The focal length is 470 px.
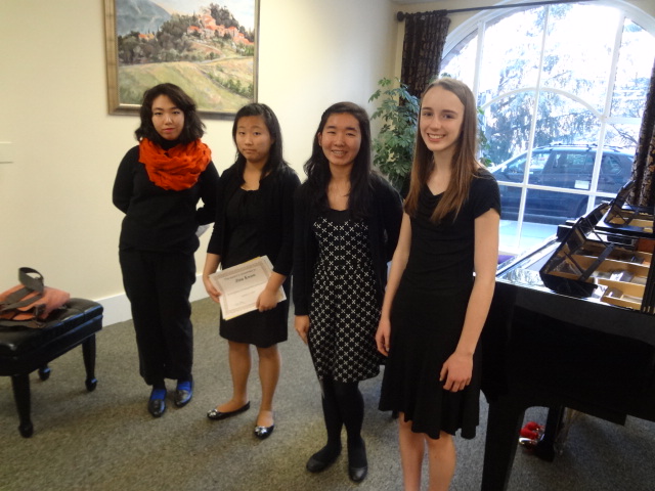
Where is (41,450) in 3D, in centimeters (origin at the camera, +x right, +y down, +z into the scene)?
(-110, 79, 181)

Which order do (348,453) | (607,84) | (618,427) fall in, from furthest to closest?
(607,84) → (618,427) → (348,453)

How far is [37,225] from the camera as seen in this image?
2.55 meters

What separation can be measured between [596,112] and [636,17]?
30.8 inches

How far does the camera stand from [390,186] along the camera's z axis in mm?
1507

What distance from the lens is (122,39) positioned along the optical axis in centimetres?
270

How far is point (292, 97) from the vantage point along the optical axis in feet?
12.8

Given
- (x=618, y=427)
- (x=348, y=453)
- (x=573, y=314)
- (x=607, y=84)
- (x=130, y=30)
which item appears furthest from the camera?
(x=607, y=84)

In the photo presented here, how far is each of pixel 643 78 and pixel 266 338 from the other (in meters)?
4.05

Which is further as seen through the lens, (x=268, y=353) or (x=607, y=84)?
(x=607, y=84)

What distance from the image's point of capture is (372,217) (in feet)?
4.71

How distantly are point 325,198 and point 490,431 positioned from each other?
0.84 meters

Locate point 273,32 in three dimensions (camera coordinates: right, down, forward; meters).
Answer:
(-0.41, -1.63, 3.60)

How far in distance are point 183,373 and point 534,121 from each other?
400 cm

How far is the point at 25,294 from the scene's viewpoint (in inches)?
77.4

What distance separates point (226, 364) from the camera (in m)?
2.54

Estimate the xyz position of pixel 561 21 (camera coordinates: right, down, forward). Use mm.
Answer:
(2111, -2019, 4250)

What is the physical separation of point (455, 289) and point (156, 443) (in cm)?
139

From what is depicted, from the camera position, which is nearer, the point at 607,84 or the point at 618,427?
the point at 618,427

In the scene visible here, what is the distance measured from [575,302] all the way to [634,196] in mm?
3355

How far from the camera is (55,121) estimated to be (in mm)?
2520

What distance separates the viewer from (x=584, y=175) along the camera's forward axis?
14.5 ft

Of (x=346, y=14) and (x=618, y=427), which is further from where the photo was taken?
(x=346, y=14)
